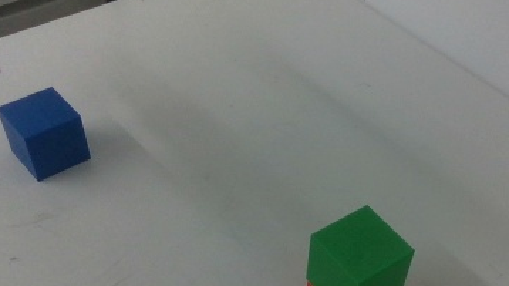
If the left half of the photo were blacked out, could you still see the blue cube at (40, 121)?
No

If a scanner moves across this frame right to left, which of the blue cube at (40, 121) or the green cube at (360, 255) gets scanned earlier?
The green cube

